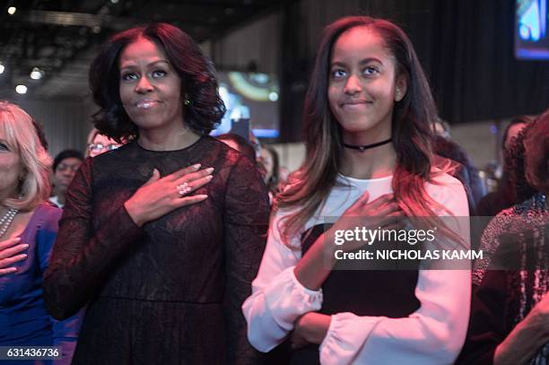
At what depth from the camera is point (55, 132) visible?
7.11ft

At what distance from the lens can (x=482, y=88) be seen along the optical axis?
5.97 m

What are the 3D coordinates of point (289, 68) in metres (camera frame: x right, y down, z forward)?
(0.21, -1.59, 10.12)

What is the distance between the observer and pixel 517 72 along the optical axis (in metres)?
5.38

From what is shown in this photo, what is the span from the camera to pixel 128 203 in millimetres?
1519

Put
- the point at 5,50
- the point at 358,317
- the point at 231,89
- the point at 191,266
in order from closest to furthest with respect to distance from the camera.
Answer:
the point at 358,317 → the point at 191,266 → the point at 5,50 → the point at 231,89

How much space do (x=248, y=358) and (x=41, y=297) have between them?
0.61m

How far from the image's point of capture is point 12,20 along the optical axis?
274cm

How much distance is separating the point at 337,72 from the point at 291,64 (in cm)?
881

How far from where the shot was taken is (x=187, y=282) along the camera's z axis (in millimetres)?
1512

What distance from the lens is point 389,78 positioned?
4.35ft

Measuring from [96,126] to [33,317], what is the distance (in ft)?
1.60

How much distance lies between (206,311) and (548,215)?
0.71 meters

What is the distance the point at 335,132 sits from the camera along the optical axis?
142 cm

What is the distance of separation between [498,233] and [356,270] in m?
0.32

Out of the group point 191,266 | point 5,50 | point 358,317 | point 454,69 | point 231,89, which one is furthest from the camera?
point 231,89

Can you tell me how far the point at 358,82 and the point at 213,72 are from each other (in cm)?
51

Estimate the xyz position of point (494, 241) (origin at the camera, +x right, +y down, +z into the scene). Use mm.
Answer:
(426, 114, 1402)

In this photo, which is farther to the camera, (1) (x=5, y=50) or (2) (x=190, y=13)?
(2) (x=190, y=13)

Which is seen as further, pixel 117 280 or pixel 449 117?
pixel 449 117

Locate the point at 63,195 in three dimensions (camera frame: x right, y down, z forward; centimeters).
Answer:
(-88, 6, 303)

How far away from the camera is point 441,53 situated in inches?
116
